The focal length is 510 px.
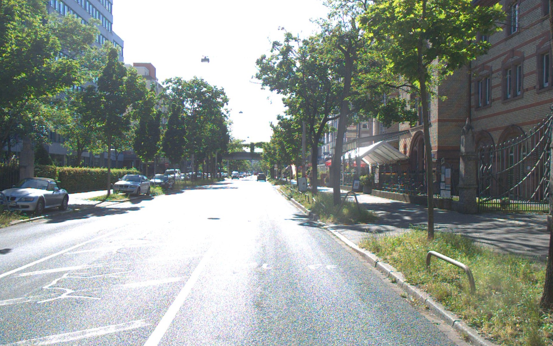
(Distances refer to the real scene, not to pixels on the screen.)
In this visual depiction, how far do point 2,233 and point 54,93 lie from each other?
5.97 m

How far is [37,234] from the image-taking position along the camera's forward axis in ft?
44.2

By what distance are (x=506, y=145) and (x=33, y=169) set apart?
1038 inches

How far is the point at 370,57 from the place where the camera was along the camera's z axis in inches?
775

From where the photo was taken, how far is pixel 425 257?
798cm

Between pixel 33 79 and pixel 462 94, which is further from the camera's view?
pixel 462 94

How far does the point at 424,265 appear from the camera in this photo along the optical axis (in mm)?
7555

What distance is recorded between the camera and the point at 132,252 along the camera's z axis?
10.0m

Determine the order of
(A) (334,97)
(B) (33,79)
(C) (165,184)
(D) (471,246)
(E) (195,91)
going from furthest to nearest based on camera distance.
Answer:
(E) (195,91), (C) (165,184), (A) (334,97), (B) (33,79), (D) (471,246)

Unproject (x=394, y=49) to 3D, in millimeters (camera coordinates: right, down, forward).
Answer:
(2381, -2373, 10244)

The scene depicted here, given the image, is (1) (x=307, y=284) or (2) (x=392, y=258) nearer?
(1) (x=307, y=284)

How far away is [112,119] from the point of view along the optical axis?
29.2 m

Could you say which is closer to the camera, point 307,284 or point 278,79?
point 307,284

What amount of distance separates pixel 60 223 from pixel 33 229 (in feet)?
5.65

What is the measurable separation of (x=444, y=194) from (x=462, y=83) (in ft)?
47.0

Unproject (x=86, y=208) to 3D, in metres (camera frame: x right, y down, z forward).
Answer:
(-9.09, 1.60, 24.35)

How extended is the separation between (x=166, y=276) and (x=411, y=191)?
60.6 feet

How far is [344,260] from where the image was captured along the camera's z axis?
9.35 metres

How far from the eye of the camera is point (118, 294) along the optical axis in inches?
254

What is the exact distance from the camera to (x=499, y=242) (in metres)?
10.3

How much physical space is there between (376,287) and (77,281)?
4234 mm

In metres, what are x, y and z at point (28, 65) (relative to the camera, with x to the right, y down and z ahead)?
(-8.24, -3.39, 16.87)

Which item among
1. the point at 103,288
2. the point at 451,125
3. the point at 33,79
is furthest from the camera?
the point at 451,125
